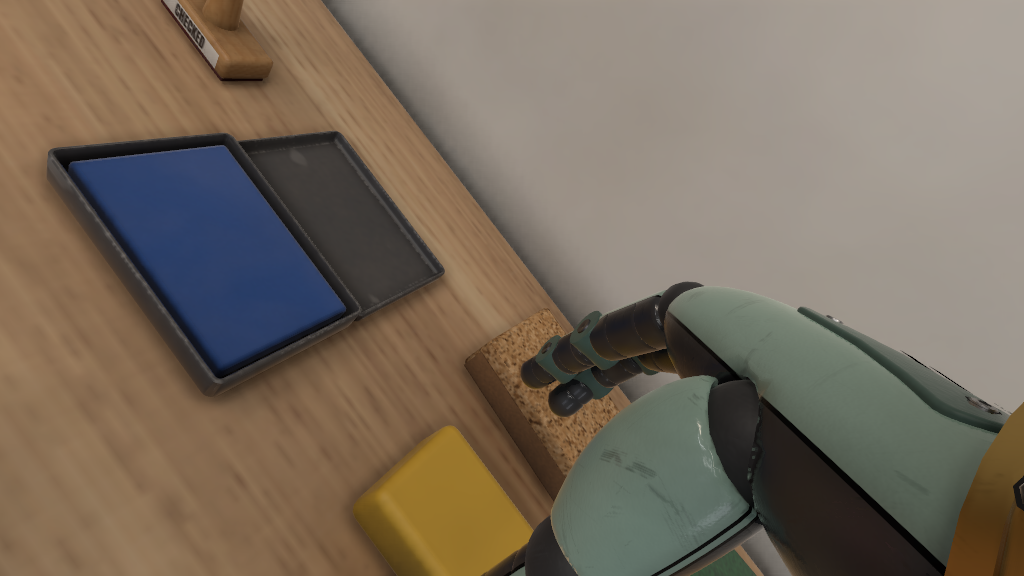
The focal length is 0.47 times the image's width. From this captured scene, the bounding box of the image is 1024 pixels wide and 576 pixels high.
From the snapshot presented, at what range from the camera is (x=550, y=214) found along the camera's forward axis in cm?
36.2

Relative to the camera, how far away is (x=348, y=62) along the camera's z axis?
1.179 ft

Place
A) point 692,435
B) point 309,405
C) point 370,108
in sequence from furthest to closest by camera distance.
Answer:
point 370,108, point 309,405, point 692,435

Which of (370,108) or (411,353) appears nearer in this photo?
(411,353)

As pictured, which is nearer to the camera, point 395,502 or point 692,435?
point 692,435

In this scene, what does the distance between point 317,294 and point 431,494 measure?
0.10 metres

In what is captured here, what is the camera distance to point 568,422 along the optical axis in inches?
10.45

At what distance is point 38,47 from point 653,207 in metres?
0.32

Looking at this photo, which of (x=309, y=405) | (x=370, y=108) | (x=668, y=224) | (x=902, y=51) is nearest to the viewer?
(x=309, y=405)

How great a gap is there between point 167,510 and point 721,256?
0.30 m

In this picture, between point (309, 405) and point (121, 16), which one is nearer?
point (309, 405)

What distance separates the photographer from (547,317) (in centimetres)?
30.2

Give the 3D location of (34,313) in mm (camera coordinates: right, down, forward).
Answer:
(-163, 9, 168)

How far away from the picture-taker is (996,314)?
254mm

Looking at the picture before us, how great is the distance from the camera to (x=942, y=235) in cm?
25.4

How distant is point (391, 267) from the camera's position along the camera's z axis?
0.28 m

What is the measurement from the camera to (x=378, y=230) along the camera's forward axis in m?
0.29

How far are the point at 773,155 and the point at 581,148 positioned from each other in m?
0.12

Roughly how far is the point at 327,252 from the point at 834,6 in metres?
0.28

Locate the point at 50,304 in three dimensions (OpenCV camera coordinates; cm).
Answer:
(-16.1, 0.6, 17.2)

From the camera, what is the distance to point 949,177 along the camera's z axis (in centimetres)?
24.5

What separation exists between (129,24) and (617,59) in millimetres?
266

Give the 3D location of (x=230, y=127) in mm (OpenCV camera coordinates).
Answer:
(-149, -85, 262)
